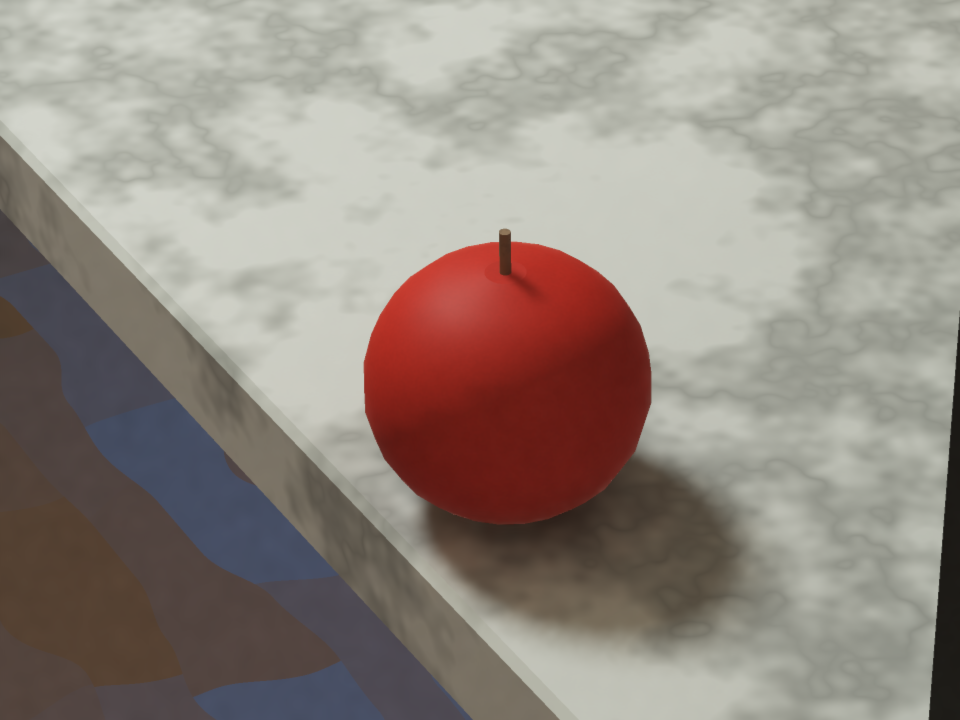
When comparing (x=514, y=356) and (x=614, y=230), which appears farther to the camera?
(x=614, y=230)

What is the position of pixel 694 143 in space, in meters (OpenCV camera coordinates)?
(0.054, -0.055, 0.867)

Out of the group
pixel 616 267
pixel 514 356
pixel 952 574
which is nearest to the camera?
pixel 952 574

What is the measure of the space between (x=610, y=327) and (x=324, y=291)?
11.9cm

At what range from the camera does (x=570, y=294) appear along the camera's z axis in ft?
2.350

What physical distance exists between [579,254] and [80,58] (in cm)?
16.3

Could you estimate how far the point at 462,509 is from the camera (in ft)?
2.374

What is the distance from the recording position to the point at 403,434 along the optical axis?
717 millimetres

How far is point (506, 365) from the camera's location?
0.705m

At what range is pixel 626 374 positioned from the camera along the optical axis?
717mm

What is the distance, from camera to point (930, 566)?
0.727 meters

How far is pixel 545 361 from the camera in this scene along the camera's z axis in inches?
27.81

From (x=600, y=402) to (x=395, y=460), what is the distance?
4.7cm

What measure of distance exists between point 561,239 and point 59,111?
0.144 m

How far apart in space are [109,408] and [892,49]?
1196 mm

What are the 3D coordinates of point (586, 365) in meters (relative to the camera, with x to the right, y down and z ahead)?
(0.022, 0.001, 0.709)

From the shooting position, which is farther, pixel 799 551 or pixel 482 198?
pixel 482 198

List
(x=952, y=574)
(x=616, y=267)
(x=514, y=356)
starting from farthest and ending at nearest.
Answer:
(x=616, y=267), (x=514, y=356), (x=952, y=574)

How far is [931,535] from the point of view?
736mm

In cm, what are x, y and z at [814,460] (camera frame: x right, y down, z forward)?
(7.4, 2.2, 75.8)

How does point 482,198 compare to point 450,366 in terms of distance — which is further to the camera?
point 482,198

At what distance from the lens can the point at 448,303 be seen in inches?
28.12
